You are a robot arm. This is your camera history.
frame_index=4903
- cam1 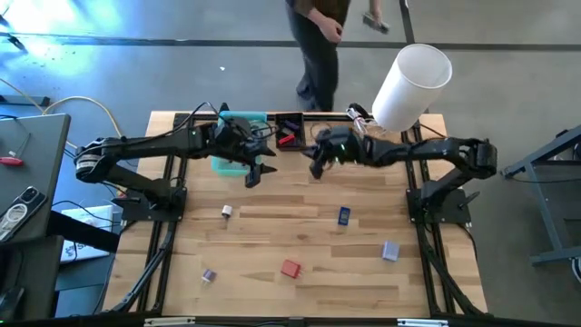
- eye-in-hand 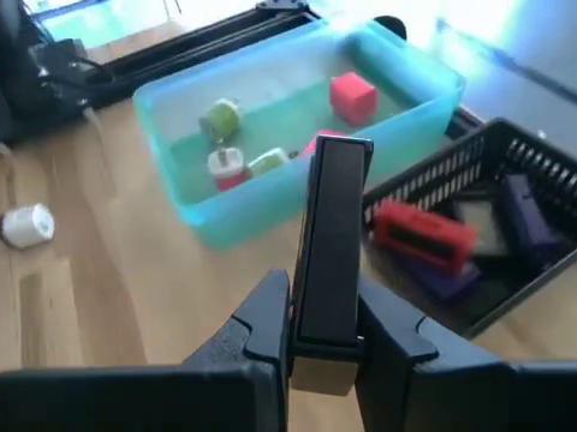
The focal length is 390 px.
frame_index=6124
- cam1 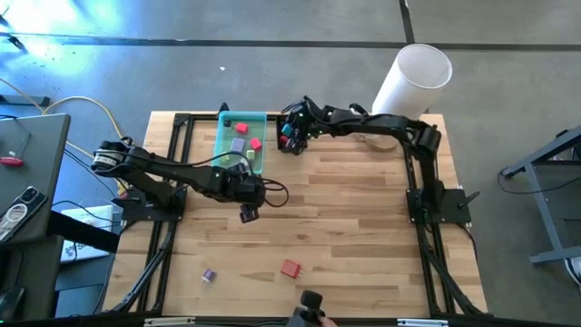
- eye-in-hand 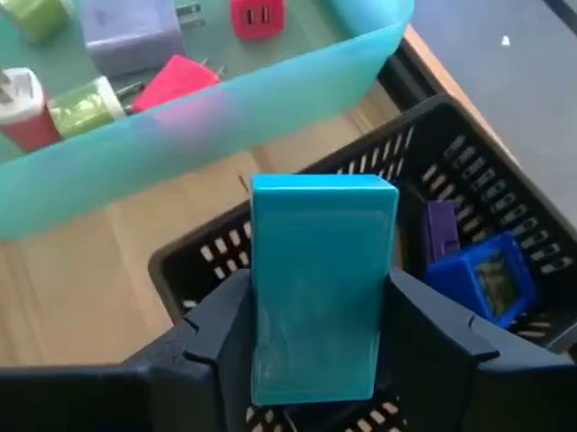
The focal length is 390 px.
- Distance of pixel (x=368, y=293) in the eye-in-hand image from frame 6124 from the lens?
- approx. 9.5 cm
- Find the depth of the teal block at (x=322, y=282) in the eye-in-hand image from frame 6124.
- approx. 9.3 cm
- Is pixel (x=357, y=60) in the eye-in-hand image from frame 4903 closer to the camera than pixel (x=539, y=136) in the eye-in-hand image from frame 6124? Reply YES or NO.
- YES
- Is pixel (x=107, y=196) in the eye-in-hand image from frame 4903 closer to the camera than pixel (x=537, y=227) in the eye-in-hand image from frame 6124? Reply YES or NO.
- NO
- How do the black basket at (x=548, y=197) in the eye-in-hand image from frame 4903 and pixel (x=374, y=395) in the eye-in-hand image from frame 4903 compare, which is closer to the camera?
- pixel (x=374, y=395) in the eye-in-hand image from frame 4903
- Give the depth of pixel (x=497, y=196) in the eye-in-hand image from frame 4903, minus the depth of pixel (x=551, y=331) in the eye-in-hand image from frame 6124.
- 15.5 cm
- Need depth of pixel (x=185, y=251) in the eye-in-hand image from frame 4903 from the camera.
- approx. 33.1 cm
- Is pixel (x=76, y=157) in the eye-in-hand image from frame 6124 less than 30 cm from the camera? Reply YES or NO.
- YES
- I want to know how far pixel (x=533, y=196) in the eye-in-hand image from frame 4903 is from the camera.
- approx. 29.4 cm
